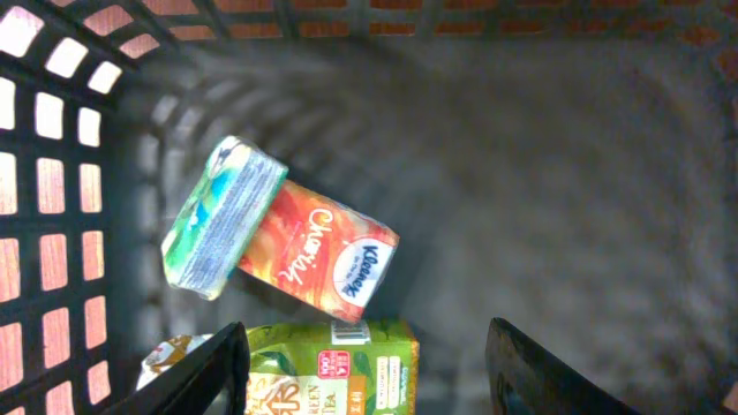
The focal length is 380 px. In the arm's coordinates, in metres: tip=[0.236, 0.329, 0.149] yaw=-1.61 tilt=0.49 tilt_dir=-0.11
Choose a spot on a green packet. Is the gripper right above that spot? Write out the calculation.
Green packet: at (337, 368)
Where the gripper would land: (361, 278)
Error right in the picture ≈ -0.012 m
Error up in the picture ≈ -0.038 m
Picture right, in the arm's axes = (cos(yaw), sin(yaw)) = (cos(-1.61), sin(-1.61)) = (-0.039, -0.999)
Picture up, in the arm's axes = (-sin(yaw), cos(yaw)) = (0.999, -0.039)
Move = error right × picture right + error up × picture up = -0.012 × (-0.039, -0.999) + (-0.038) × (0.999, -0.039) = (-0.037, 0.013) m
New position = tip + move = (0.236, 0.329) + (-0.037, 0.013) = (0.199, 0.342) m
Length of the move = √((-0.037)² + 0.013²) = 0.039 m
Lined up (within 0.02 m)? 0.039 ≥ 0.02, so no
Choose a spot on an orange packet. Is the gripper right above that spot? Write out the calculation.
Orange packet: at (321, 248)
Where the gripper would land: (361, 278)
Error right in the picture ≈ -0.022 m
Error up in the picture ≈ 0.016 m
Picture right, in the arm's axes = (cos(yaw), sin(yaw)) = (cos(-1.61), sin(-1.61)) = (-0.039, -0.999)
Picture up, in the arm's axes = (-sin(yaw), cos(yaw)) = (0.999, -0.039)
Move = error right × picture right + error up × picture up = -0.022 × (-0.039, -0.999) + 0.016 × (0.999, -0.039) = (0.017, 0.021) m
New position = tip + move = (0.236, 0.329) + (0.017, 0.021) = (0.253, 0.350) m
Length of the move = √(0.017² + 0.021²) = 0.027 m
Lined up (within 0.02 m)? 0.027 ≥ 0.02, so no
